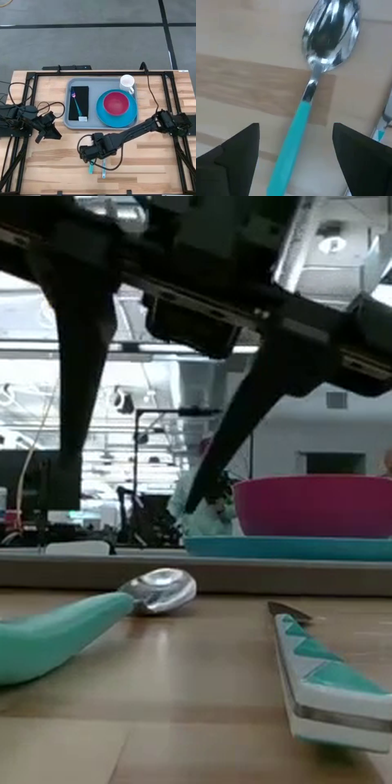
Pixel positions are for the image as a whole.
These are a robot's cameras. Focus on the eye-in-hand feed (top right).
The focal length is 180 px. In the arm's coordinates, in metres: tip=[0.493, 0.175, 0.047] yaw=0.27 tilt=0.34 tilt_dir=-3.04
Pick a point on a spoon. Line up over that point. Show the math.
Spoon: at (323, 60)
Where the gripper would land: (309, 106)
Gap right in the picture ≈ 0.008 m
Gap up in the picture ≈ 0.038 m
Picture right, in the arm's axes = (cos(yaw), sin(yaw)) = (cos(0.27), sin(0.27)) = (0.964, 0.267)
Picture up, in the arm's axes = (-sin(yaw), cos(yaw)) = (-0.267, 0.964)
Move = gap right × picture right + gap up × picture up = 0.008 × (0.964, 0.267) + 0.038 × (-0.267, 0.964) = (-0.002, 0.039) m
Goal = tip + move = (0.493, 0.175) + (-0.002, 0.039) = (0.491, 0.214) m
Distance to move = √((-0.002)² + 0.039²) = 0.039 m
Lined up to begin with (within 0.02 m)? 0.039 ≥ 0.02, so no
